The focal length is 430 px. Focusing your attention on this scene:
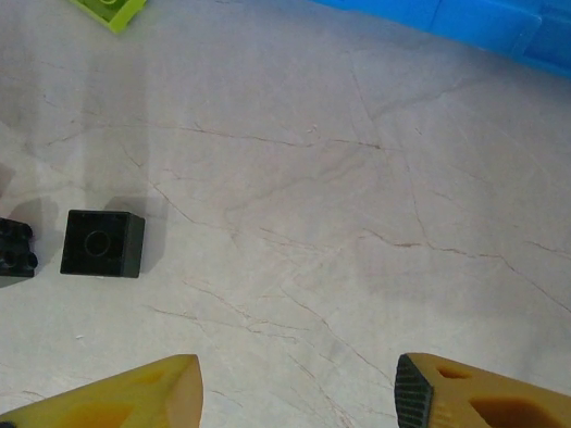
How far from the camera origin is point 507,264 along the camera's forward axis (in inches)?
8.23

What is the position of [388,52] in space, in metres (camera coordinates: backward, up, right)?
(-0.236, 0.089, 0.057)

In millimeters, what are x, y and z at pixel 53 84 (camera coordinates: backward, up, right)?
(-251, 76, -136)

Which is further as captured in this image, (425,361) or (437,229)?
(437,229)

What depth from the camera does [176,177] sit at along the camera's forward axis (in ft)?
0.766

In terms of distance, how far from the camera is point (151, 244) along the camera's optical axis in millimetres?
228

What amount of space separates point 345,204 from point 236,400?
4.41 inches

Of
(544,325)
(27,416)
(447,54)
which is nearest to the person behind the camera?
(27,416)

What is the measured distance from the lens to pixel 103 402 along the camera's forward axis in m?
0.070

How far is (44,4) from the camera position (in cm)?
26.2

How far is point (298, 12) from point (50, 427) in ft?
0.781

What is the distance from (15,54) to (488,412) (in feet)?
0.984

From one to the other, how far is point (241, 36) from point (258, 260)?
12.9cm

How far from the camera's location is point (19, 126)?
0.248 meters

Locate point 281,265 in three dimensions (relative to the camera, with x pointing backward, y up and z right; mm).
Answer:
(-220, -27, -2)

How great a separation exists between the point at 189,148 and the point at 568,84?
0.206 metres

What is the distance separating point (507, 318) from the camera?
0.205 metres

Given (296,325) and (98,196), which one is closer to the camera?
(296,325)

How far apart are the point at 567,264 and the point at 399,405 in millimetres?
163

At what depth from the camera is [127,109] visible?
244mm

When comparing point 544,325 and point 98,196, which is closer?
point 544,325

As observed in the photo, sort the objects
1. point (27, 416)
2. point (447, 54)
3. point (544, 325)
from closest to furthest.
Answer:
point (27, 416) < point (544, 325) < point (447, 54)

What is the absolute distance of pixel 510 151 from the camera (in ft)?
0.719
